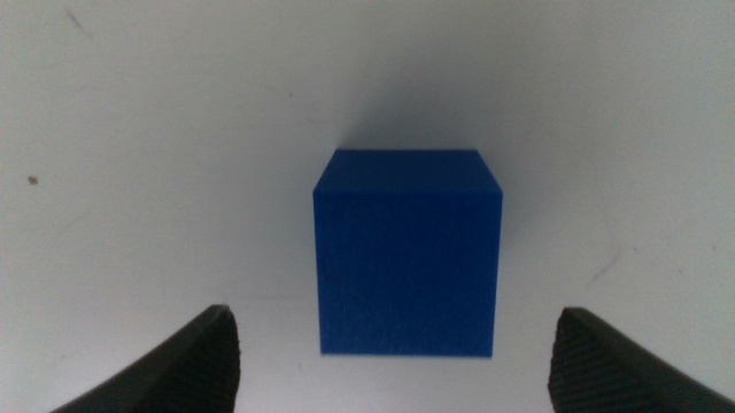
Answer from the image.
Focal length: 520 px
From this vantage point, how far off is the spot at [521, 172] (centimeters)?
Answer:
17.9 centimeters from the camera.
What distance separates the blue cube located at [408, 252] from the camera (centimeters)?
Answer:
Roughly 13.8 centimeters.
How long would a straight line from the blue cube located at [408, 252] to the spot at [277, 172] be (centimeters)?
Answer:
About 6.7 centimeters.
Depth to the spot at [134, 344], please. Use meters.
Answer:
Somewhere near 0.208 meters.
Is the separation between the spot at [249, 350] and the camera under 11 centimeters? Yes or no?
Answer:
No.
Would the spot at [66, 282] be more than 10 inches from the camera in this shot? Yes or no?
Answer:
No.
